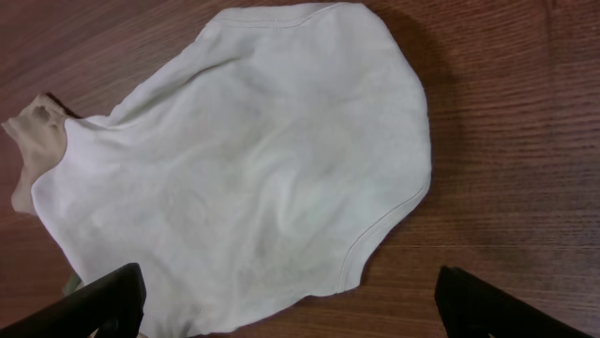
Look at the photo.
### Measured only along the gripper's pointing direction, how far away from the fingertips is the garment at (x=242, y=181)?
0.124 meters

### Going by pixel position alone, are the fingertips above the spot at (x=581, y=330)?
yes

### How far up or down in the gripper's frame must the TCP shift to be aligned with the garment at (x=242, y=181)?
down 0.029 meters

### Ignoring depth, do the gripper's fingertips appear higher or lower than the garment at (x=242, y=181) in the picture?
lower

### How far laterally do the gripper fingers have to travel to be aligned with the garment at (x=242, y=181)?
left 0.040 meters

